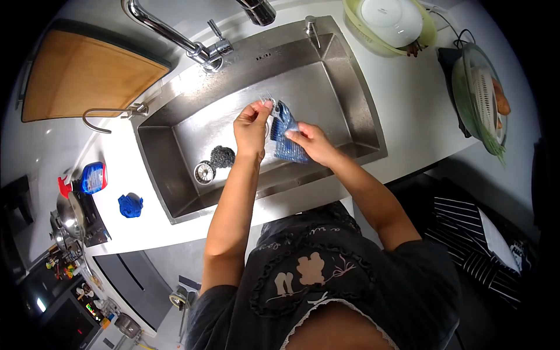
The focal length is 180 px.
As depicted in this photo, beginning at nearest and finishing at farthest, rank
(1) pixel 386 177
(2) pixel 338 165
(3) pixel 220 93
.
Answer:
(2) pixel 338 165
(1) pixel 386 177
(3) pixel 220 93

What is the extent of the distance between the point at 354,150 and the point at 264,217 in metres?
0.420

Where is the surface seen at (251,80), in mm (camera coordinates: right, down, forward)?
(-75, -372, 571)

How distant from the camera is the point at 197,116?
0.662 metres

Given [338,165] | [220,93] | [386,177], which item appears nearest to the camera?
[338,165]

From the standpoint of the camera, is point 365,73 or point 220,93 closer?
point 365,73

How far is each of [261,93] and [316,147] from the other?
38.3 centimetres

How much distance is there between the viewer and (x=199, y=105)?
1.980 feet

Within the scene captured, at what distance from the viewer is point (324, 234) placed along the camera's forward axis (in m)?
0.305

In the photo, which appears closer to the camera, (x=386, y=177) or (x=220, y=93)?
(x=386, y=177)

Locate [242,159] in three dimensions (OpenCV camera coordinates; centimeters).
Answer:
(-5.3, -4.1, 30.6)

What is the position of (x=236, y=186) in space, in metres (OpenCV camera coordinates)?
(-0.062, 0.004, 0.302)

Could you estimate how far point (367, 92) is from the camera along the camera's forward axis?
386mm

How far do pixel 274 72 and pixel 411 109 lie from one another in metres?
0.473

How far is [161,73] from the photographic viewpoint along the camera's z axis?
38.2 cm

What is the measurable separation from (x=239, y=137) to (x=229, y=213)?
5.30 inches

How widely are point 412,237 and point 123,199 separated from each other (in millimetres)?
900

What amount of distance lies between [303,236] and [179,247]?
5.695ft

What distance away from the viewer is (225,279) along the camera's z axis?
244 mm

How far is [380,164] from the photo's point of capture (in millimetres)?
430

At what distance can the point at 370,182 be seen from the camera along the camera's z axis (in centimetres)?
33.1

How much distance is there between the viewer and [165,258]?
160.1 centimetres
